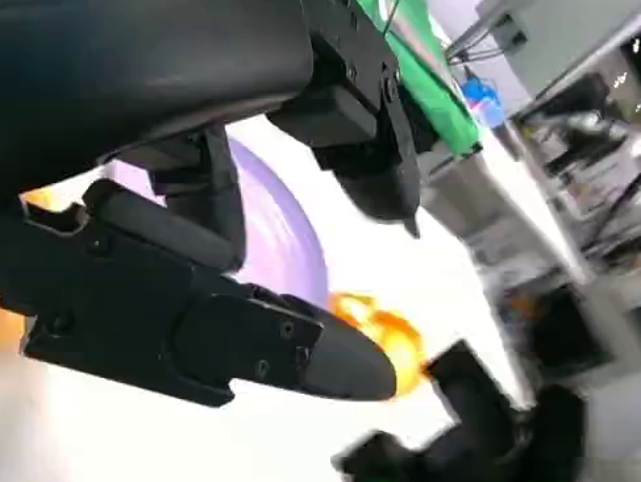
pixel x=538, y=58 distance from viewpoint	53.7 inches
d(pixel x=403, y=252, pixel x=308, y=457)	14.8 inches
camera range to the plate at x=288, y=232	17.9 inches
